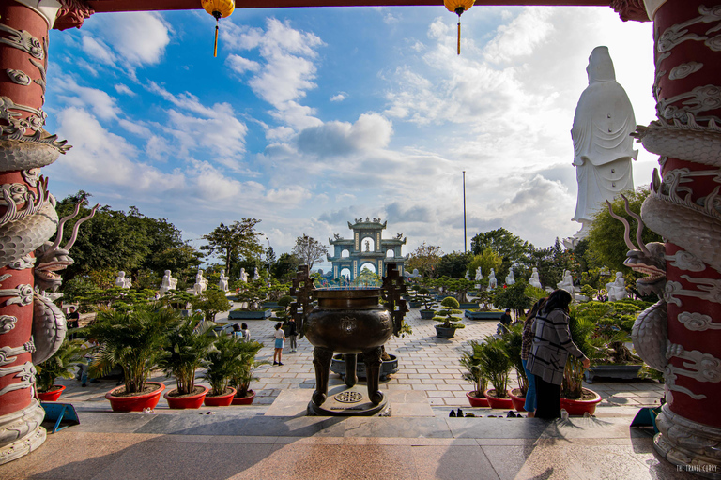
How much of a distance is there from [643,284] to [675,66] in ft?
5.24

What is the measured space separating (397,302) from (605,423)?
206 cm

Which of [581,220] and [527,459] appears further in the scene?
[581,220]

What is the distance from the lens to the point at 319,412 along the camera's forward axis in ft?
11.2

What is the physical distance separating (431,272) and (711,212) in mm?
34507

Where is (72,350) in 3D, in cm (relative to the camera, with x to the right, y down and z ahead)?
(-365, 140, 461)

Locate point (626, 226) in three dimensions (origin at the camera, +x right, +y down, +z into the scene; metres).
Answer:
(2.04, -0.10, 2.78)

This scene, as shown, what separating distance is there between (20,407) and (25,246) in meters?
1.19

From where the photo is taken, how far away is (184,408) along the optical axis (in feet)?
14.6

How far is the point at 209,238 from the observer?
1160 inches

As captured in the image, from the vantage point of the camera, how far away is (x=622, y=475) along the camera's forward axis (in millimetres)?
2281

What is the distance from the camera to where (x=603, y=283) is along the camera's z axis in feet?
63.7

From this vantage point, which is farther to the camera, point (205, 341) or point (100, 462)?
point (205, 341)

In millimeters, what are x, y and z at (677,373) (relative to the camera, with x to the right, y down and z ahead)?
(2205, 931, 2525)

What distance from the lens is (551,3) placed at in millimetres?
4078

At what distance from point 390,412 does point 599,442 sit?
175 centimetres

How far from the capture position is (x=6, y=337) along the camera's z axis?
8.52ft

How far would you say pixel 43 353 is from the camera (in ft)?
9.44

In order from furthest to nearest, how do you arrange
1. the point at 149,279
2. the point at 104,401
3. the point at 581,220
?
the point at 581,220 → the point at 149,279 → the point at 104,401

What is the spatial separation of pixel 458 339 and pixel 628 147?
75.2 ft

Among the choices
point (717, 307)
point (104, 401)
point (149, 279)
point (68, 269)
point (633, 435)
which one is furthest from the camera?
point (149, 279)

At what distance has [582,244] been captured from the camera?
27406 mm

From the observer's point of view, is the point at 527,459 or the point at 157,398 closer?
the point at 527,459
